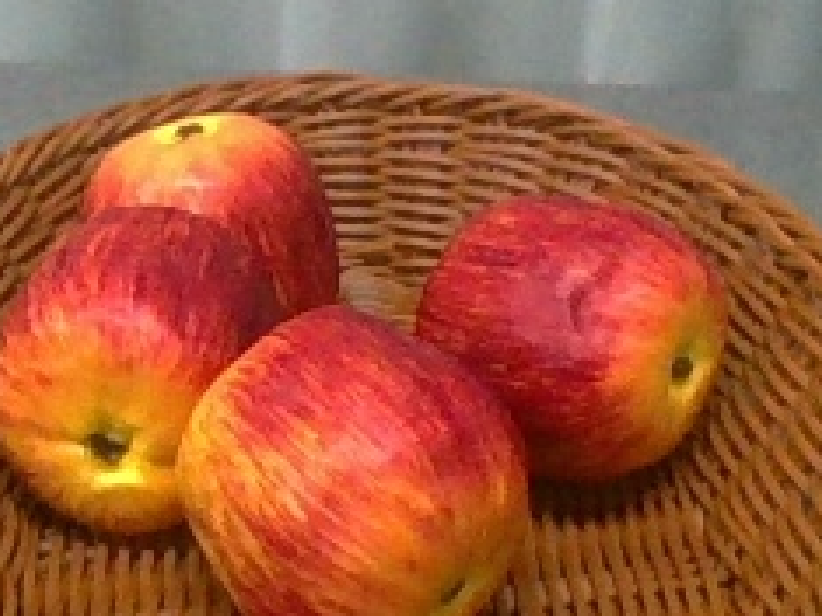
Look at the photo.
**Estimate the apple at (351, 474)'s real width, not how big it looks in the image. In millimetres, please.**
69 millimetres

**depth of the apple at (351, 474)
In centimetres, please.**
I'd say 25.9 centimetres.

